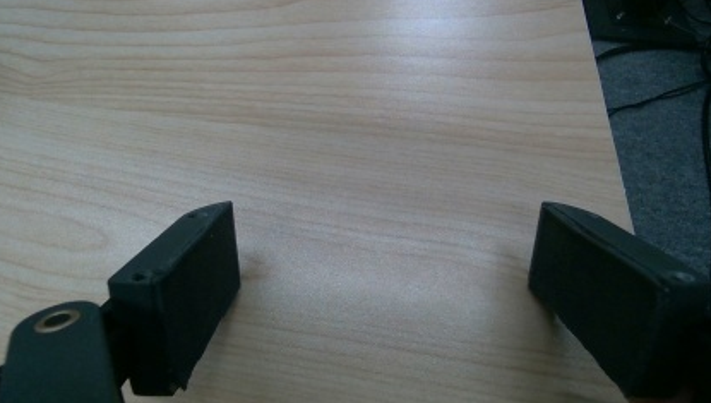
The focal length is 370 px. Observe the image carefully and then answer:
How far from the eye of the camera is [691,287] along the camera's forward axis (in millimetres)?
56

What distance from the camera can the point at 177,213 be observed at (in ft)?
0.364

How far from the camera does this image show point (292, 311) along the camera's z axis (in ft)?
0.320

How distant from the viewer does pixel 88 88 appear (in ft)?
0.445

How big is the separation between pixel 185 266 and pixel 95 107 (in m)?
0.101

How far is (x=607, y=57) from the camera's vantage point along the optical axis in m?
1.198

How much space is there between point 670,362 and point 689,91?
149.5 cm

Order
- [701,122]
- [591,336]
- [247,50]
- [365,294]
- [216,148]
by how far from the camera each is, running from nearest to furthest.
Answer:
[591,336]
[365,294]
[216,148]
[247,50]
[701,122]

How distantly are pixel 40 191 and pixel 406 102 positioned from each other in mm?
122

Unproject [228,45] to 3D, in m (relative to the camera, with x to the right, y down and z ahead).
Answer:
(-0.050, -0.062, 0.146)

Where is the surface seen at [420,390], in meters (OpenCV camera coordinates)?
(0.016, 0.045, 0.089)

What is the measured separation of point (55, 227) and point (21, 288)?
0.018m

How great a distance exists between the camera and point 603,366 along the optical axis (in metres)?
0.069

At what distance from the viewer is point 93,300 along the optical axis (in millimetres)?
98

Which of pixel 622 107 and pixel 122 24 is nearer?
pixel 122 24

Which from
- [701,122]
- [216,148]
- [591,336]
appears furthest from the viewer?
[701,122]

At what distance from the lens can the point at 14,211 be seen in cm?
11.1

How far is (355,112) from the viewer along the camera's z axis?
0.426 ft

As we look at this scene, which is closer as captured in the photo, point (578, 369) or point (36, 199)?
point (578, 369)

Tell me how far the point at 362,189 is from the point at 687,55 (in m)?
1.590

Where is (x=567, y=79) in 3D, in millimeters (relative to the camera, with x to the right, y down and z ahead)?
(79, -45, 138)

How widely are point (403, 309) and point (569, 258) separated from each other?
0.137 feet

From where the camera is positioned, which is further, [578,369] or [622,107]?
[622,107]
